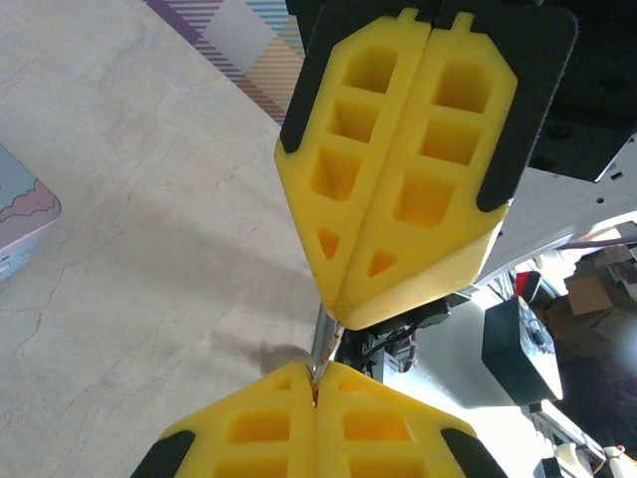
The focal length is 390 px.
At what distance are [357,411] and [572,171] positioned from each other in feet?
0.339

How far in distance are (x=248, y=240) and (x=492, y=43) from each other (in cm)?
39.4

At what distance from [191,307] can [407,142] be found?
1.052ft

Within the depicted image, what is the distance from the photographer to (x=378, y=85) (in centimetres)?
8.8

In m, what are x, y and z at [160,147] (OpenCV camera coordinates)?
(-0.167, -0.102, 0.428)

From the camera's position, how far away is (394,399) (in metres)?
0.074

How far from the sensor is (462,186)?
73mm

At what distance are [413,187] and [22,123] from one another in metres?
0.379

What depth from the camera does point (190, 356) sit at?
1.100 feet

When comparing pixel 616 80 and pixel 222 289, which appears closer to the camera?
pixel 616 80

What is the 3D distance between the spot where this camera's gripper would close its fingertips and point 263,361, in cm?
30.7

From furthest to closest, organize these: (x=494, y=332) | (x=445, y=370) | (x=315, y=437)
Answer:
(x=494, y=332)
(x=445, y=370)
(x=315, y=437)

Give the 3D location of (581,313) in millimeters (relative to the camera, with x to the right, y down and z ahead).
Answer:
(1563, 423, 2247)

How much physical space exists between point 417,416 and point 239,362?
321 mm

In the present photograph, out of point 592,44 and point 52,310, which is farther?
point 52,310

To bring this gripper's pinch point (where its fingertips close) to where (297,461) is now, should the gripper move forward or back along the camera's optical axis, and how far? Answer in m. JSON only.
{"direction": "back", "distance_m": 0.036}

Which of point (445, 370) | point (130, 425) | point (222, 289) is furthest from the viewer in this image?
point (445, 370)

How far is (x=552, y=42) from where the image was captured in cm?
7.1

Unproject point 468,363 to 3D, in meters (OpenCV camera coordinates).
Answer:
(0.269, 0.214, 0.672)

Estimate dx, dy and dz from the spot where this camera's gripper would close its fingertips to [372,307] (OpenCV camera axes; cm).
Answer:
(1.2, -2.1, -1.2)

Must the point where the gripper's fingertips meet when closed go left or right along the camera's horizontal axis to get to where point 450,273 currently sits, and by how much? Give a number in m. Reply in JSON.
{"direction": "right", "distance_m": 0.027}

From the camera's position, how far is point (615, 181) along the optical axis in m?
0.322

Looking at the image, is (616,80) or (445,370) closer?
(616,80)

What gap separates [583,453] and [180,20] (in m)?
1.143

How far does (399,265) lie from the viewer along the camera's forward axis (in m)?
0.076

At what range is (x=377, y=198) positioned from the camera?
7.9 cm

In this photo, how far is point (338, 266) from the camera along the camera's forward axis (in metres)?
0.080
